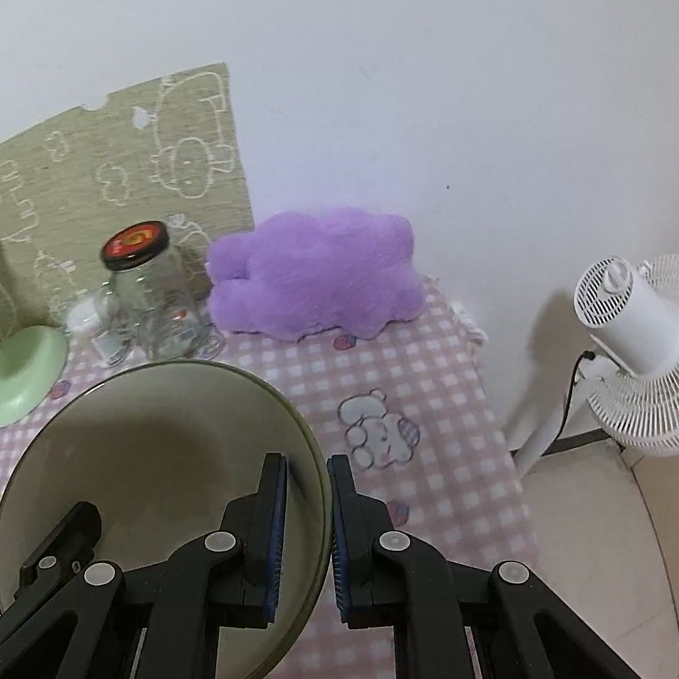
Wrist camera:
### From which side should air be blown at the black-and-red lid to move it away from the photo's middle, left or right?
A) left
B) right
B

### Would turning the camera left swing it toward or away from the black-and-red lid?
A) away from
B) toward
B

